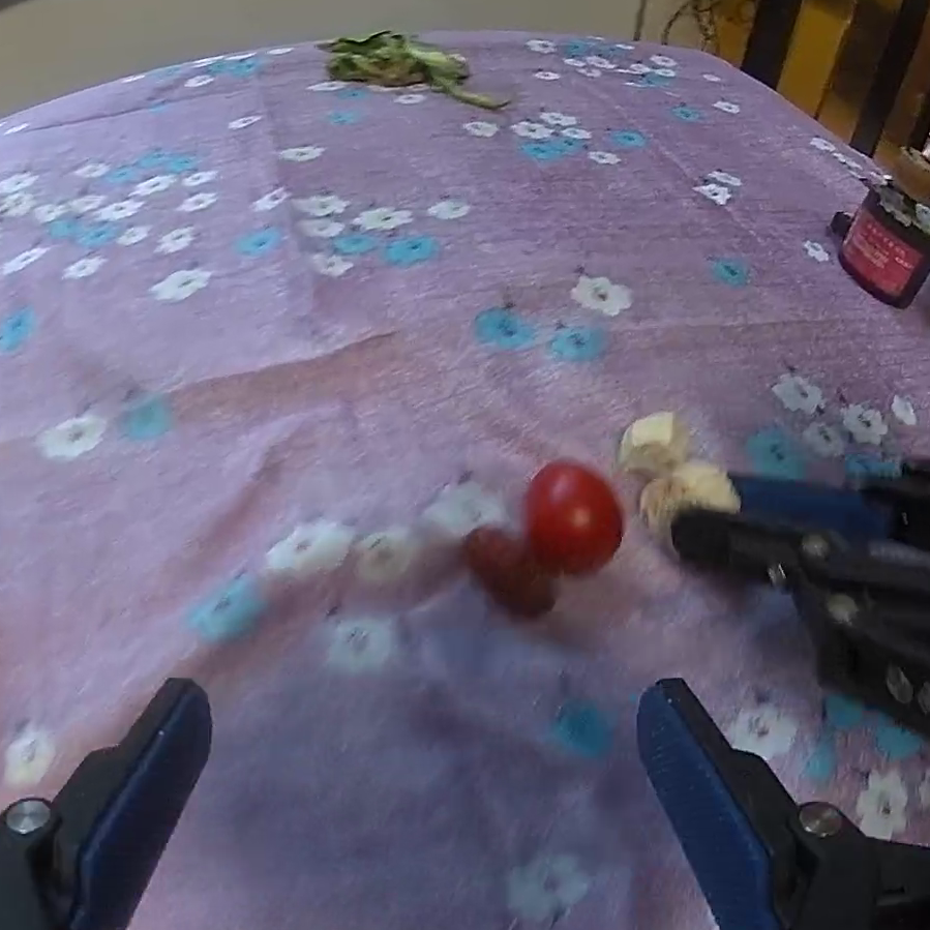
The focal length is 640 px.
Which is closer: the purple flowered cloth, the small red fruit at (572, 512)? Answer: The small red fruit
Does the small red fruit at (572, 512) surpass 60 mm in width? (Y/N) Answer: N
